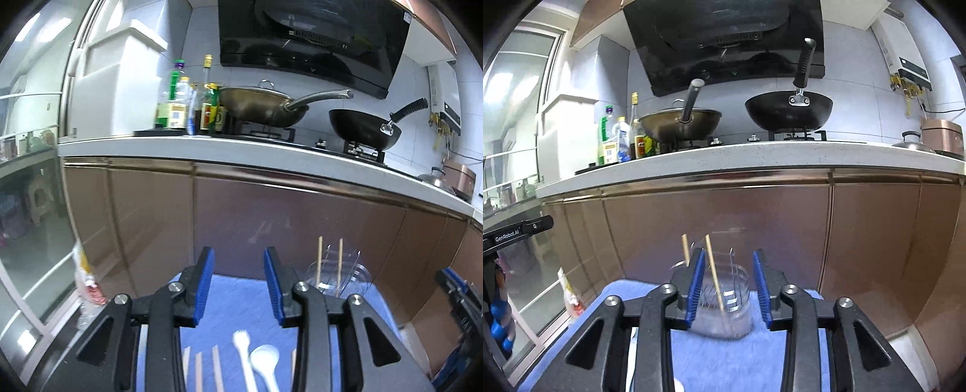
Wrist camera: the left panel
I want to know how far the surface at (293, 242) is from the camera. (Unit: m) Return JSON. Answer: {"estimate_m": 0.418}
From where this photo was taken, how far away is the blue mat @ (238, 301) in m? Return JSON. Answer: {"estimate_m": 0.392}
Which lies at the greater depth: the brown cabinet fronts @ (241, 217) or the white fork @ (243, 353)? Return JSON. Answer: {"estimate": "brown cabinet fronts"}
